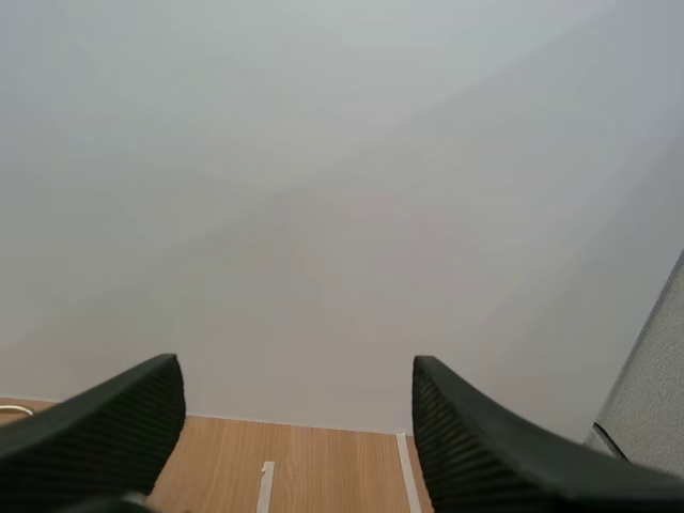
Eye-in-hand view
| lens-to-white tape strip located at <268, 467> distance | 47 centimeters |
